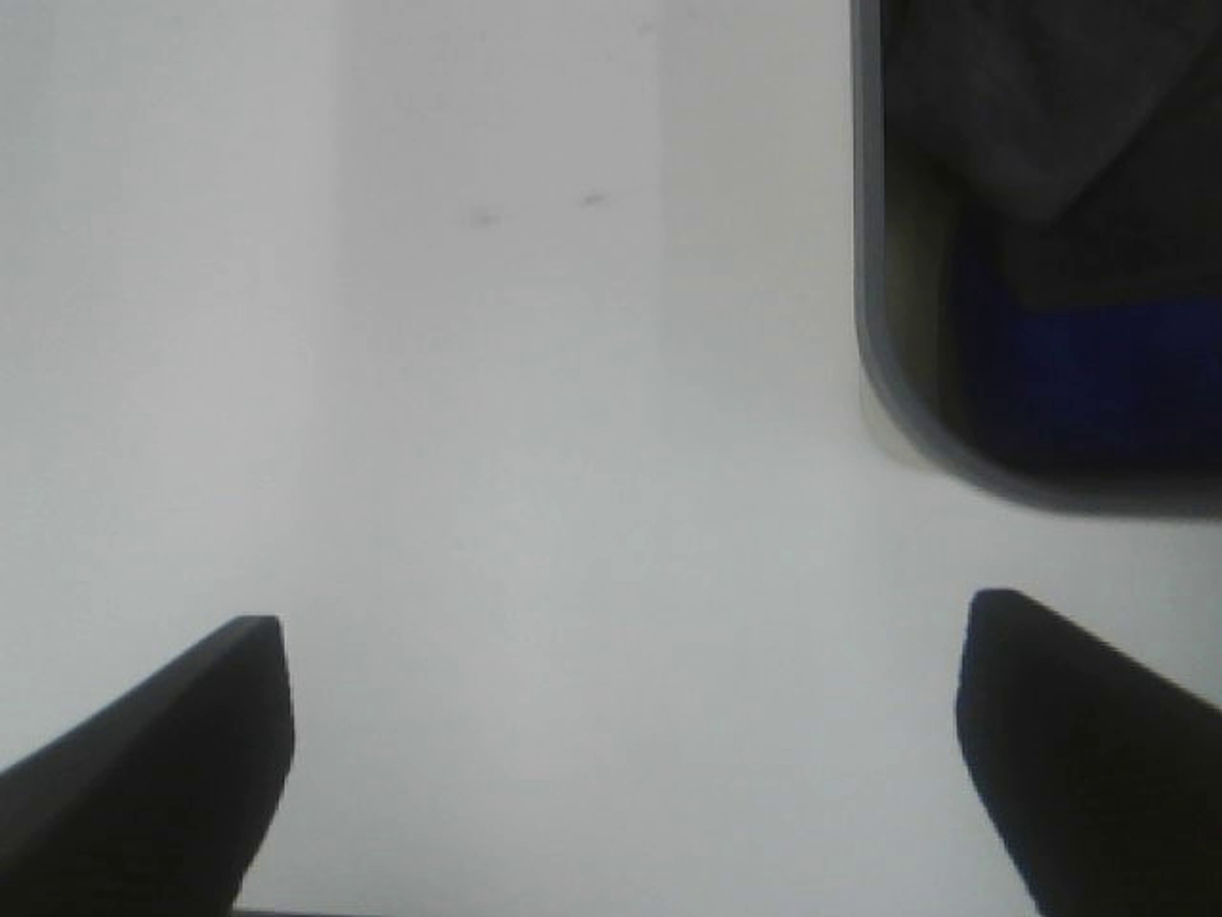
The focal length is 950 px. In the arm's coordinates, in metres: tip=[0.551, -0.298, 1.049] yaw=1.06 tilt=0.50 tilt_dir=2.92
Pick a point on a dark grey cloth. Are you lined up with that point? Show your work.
Dark grey cloth: at (1039, 96)
Spot straight below the gripper: (700, 573)
Error right in the image ≈ 0.135 m
Error up in the image ≈ 0.190 m
Image right, in the arm's axes = (cos(yaw), sin(yaw)) = (cos(1.06), sin(1.06)) = (0.489, 0.872)
Image up, in the arm's axes = (-sin(yaw), cos(yaw)) = (-0.872, 0.489)
Move = error right × image right + error up × image up = 0.135 × (0.489, 0.872) + 0.190 × (-0.872, 0.489) = (-0.100, 0.211) m
Goal = tip + move = (0.551, -0.298) + (-0.100, 0.211) = (0.451, -0.087) m
Distance to move = √((-0.100)² + 0.211²) = 0.233 m
Lined up (within 0.02 m)? 0.233 ≥ 0.02, so no
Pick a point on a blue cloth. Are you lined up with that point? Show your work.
Blue cloth: at (1091, 362)
Spot straight below the gripper: (700, 573)
Error right in the image ≈ 0.156 m
Error up in the image ≈ 0.088 m
Image right, in the arm's axes = (cos(yaw), sin(yaw)) = (cos(1.06), sin(1.06)) = (0.489, 0.872)
Image up, in the arm's axes = (-sin(yaw), cos(yaw)) = (-0.872, 0.489)
Move = error right × image right + error up × image up = 0.156 × (0.489, 0.872) + 0.088 × (-0.872, 0.489) = (0.000, 0.179) m
Goal = tip + move = (0.551, -0.298) + (0.000, 0.179) = (0.551, -0.119) m
Distance to move = √(0.000² + 0.179²) = 0.179 m
Lined up (within 0.02 m)? 0.179 ≥ 0.02, so no
